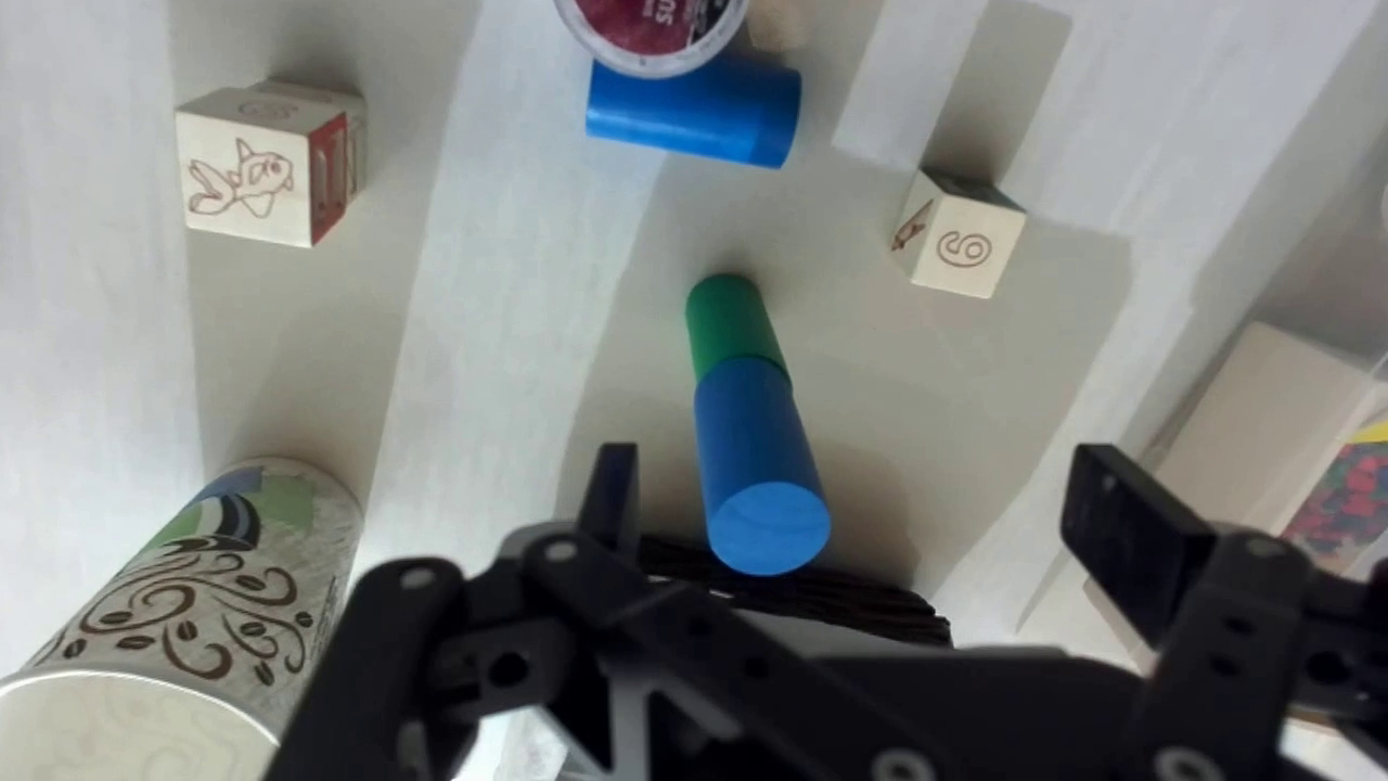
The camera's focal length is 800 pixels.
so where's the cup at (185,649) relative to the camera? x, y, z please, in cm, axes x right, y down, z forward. (-13.9, 6.9, 21.6)
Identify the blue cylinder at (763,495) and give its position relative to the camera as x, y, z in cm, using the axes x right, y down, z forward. (1.5, 2.3, 18.0)
